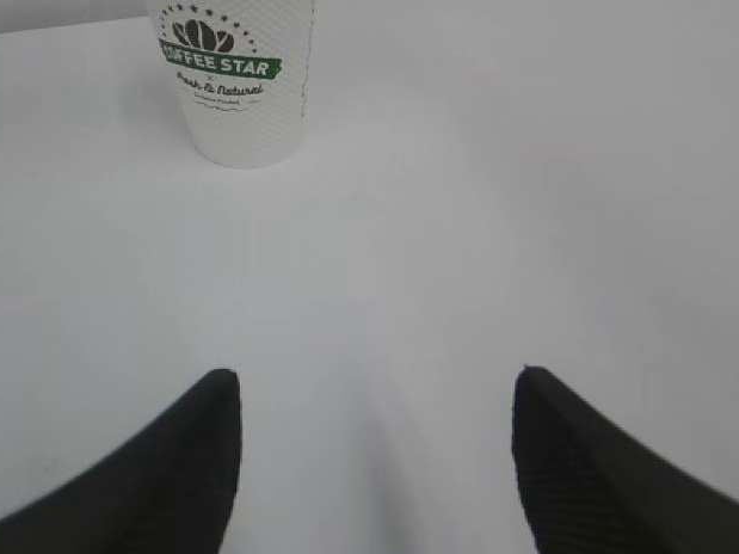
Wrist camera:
[request] Camera-to-paper cup at (238, 74) range? Report lengths in cm. Digits only.
[reply] 24.9
[request] Which is further off, the surface at (451, 114) or the surface at (207, 254)?
[reply] surface at (451, 114)
[request] So how far away from us is the surface at (629, 122) in this picture? Report lengths in cm. Digits only.
[reply] 33.7
[request] Work out how far the surface at (601, 302) is from the camera's viewpoint. Report lengths in cm. Digits only.
[reply] 24.6
[request] Estimate the distance between the camera and the surface at (646, 189). Report lengths in cm. Digits only.
[reply] 29.7
[request] Which one is closer to the lens, the surface at (453, 404) or the surface at (517, 293), in this image?
[reply] surface at (453, 404)
